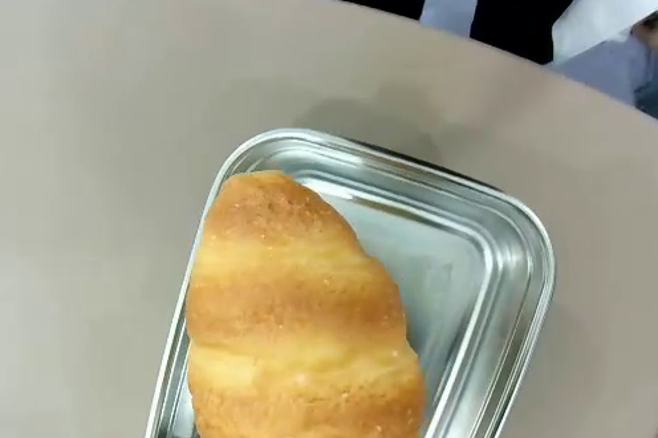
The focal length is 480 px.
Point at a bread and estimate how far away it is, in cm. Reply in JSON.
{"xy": [307, 380], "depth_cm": 8.4}
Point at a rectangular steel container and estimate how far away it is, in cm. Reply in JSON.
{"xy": [466, 252], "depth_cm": 20.6}
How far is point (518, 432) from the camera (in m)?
0.213
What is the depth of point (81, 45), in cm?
22.7
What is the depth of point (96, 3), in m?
0.224
